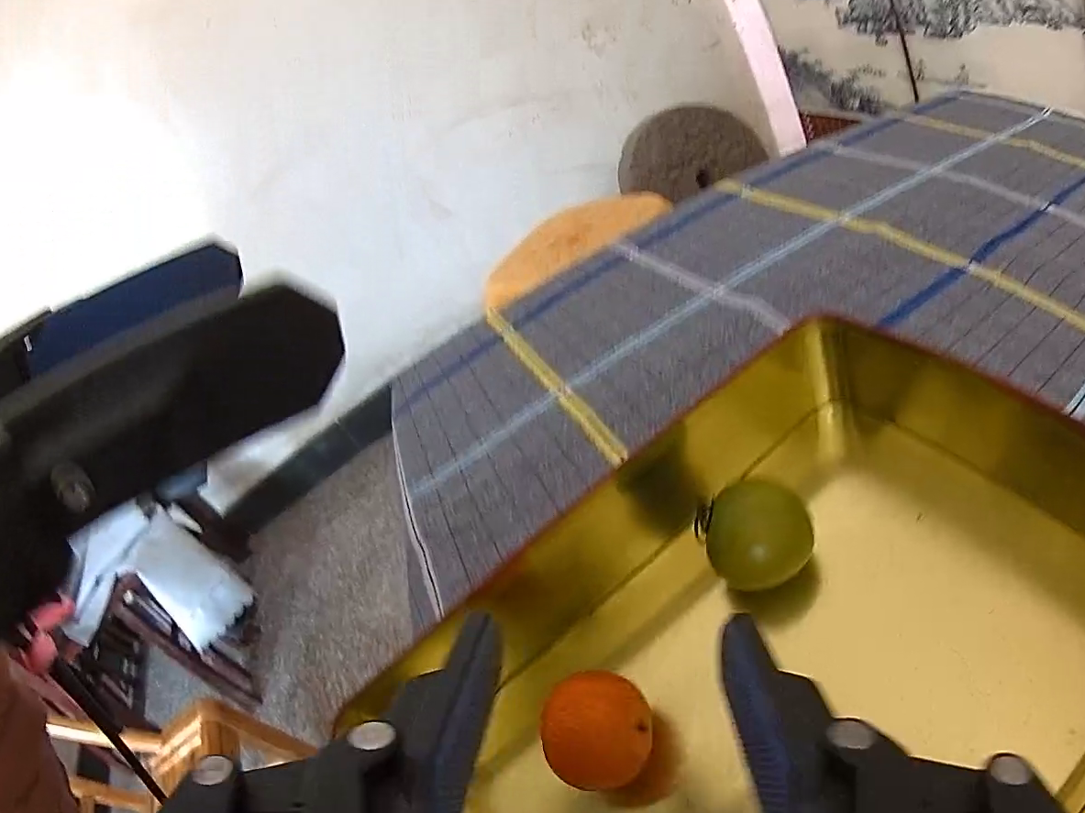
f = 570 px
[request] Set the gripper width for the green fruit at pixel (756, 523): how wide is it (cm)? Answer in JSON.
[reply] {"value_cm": 4}
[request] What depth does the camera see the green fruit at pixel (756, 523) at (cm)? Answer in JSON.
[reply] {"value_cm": 18}
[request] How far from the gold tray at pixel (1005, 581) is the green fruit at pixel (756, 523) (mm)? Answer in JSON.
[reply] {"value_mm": 90}
